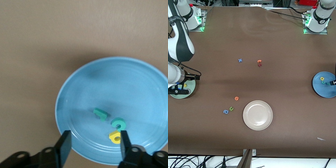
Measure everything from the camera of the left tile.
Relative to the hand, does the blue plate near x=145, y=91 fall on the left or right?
right
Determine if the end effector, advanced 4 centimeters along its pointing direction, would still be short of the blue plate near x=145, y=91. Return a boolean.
true
